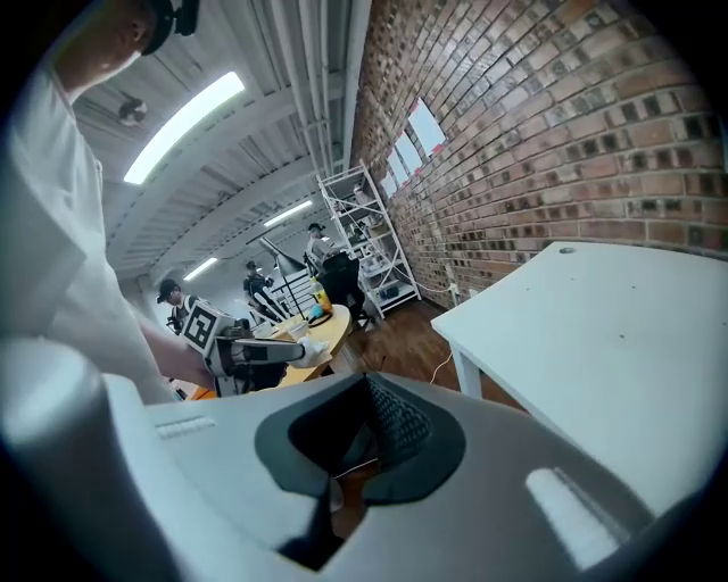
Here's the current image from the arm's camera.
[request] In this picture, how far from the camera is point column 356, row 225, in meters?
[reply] 2.237 m
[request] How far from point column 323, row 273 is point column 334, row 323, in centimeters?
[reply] 112.5 cm
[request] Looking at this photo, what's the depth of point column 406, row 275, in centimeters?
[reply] 236.1 cm
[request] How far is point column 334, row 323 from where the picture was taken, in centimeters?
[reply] 73.5 cm
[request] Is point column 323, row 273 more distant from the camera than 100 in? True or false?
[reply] False
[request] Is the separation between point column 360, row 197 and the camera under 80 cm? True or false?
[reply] False
